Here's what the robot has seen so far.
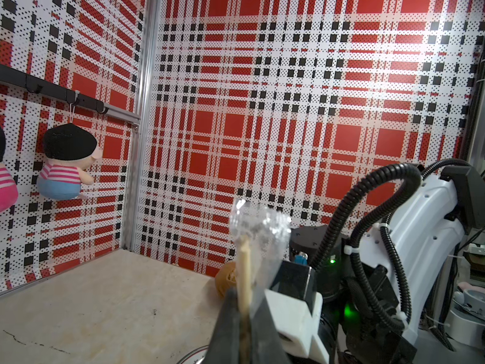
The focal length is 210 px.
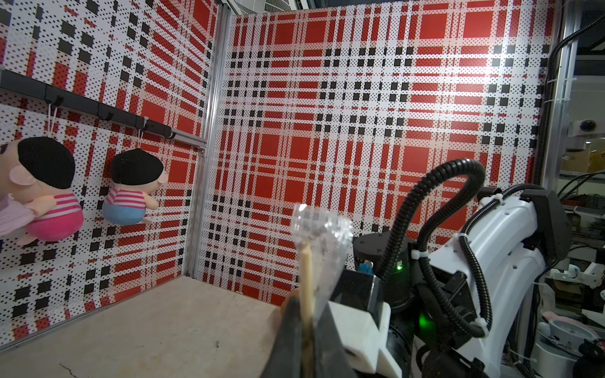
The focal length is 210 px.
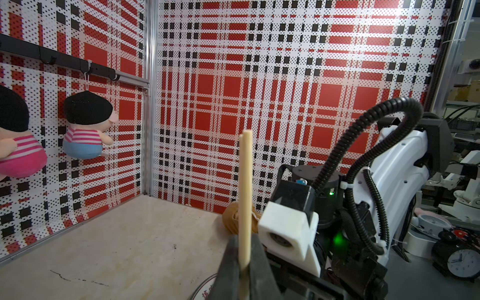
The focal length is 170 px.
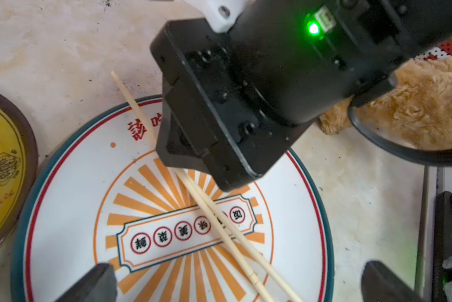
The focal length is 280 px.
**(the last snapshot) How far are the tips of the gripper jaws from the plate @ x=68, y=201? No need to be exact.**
131 millimeters

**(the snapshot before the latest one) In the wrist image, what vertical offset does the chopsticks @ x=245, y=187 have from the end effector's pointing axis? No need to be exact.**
up: 44 millimeters

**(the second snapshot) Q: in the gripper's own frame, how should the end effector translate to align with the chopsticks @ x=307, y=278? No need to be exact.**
right: 0 millimeters, then up: 32 millimeters

